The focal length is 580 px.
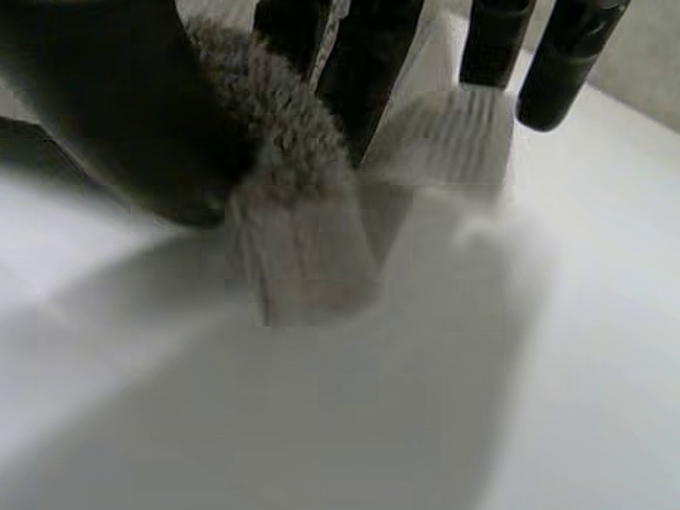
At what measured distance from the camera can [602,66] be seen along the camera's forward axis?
0.532 m

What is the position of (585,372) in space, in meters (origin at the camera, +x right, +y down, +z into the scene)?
(0.100, 0.048, 0.240)

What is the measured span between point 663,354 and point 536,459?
101 mm

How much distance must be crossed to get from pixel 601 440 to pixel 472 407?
0.054 metres

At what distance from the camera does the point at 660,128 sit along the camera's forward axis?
49.4cm

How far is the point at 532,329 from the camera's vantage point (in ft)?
0.804

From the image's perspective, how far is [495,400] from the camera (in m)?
0.215

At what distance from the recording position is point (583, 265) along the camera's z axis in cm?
28.8

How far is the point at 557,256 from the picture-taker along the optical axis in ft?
0.931

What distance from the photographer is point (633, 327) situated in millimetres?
271

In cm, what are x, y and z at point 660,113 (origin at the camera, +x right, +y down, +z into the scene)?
(28.5, -12.6, 52.4)

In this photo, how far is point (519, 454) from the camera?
20.3 cm

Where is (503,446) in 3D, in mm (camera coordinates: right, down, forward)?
(56, 66, 203)

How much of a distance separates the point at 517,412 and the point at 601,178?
0.208m

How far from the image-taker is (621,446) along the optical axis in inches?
8.75
